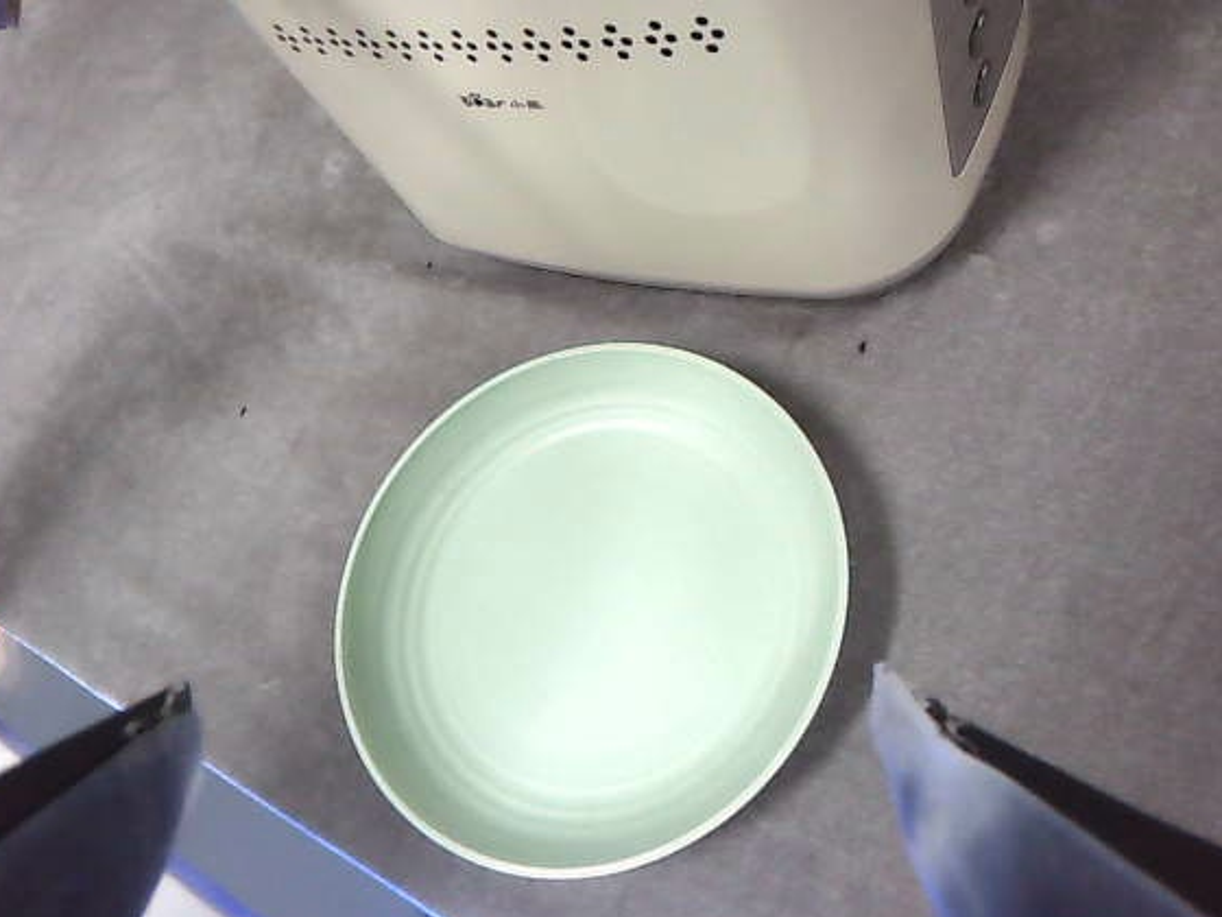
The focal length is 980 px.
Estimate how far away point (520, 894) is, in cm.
35.3
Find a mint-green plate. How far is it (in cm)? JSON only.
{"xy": [590, 610], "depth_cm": 37.6}
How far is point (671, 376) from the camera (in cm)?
38.2
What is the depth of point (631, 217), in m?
0.358
